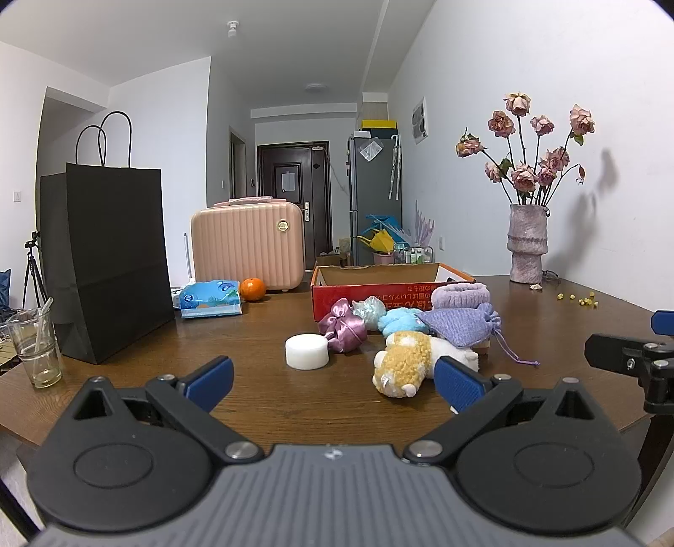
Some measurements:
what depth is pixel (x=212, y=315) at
2 ft from the camera.

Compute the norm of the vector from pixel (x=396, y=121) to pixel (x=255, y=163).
My estimate is 8 ft.

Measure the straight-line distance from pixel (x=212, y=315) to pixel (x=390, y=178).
Just about 10 ft.

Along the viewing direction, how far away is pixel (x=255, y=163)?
15 ft.

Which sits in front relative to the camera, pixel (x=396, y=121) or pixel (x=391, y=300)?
I'd say pixel (x=391, y=300).

